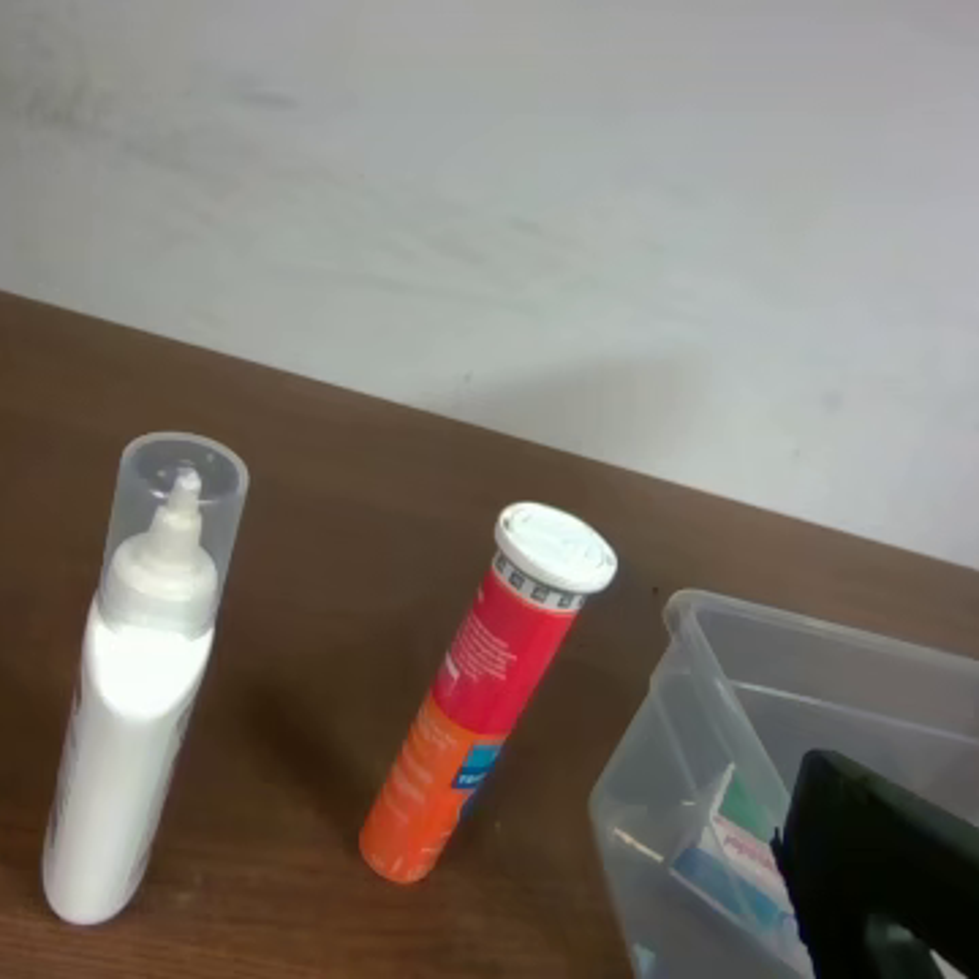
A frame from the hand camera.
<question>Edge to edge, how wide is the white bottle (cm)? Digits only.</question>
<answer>2.6</answer>
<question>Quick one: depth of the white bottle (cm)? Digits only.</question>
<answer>20.1</answer>
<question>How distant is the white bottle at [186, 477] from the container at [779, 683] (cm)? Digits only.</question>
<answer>24.4</answer>
